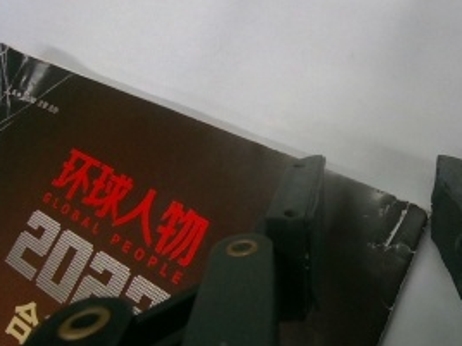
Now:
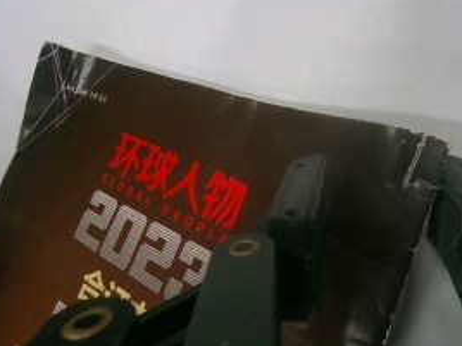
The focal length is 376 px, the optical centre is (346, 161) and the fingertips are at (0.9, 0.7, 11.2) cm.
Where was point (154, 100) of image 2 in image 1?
[112, 122]
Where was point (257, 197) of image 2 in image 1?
[218, 234]
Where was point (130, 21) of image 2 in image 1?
[94, 29]
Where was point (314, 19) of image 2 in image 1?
[295, 57]
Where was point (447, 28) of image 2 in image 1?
[430, 90]
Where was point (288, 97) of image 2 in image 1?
[261, 136]
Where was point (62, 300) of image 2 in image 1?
out of view
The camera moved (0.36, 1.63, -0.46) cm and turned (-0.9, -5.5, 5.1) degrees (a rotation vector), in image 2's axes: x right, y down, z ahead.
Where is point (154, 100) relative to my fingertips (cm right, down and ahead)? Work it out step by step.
Same point in image 1: (112, 122)
Lens distortion: small
Corrected for the turn = (112, 122) rotated by (0.9, 5.5, -5.1) degrees = (156, 137)
Disparity in y = 137 - 100 = 37 px
Pixels from centre = 137 - 161 = -24 px
Depth = (focal length × move down - pixels from centre × move ahead) / disparity = (376 × 1.63 - (-24) × (-0.46)) / 37 = (612.88 - 11.04) / 37 = 601.84 / 37 = 16.3 cm
Right of the camera = (x - centre x) × depth / focal length = (154 - 346) × 16.3 / 376 = -8.3 cm
Down from the camera = (y - centre y) × depth / focal length = (100 - 161) × 16.3 / 376 = -2.6 cm
From the fingertips = (right, down, depth) - fingertips = (-8.3, -2.6, 16.3) - (0.9, 0.7, 11.2) = (-9.2, -3.3, 5.1) cm
Between the fingers? no
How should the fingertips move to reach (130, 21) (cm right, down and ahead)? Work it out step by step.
Same point in image 1: (94, 29)
Lens distortion: small
Corrected for the turn = (94, 29) rotated by (0.9, 5.5, -5.1) degrees = (132, 50)
Disparity in y = 50 - 21 = 29 px
Pixels from centre = 50 - 161 = -111 px
Depth = (focal length × move down - pixels from centre × move ahead) / disparity = (376 × 1.63 - (-111) × (-0.46)) / 29 = (612.88 - 51.06) / 29 = 561.82 / 29 = 19.4 cm
Right of the camera ≈ -11.3 cm
Down from the camera ≈ -7.3 cm
From the fingertips = (right, down, depth) - fingertips = (-11.3, -7.3, 19.4) - (0.9, 0.7, 11.2) = (-12.2, -8.0, 8.2) cm
Between the fingers? no
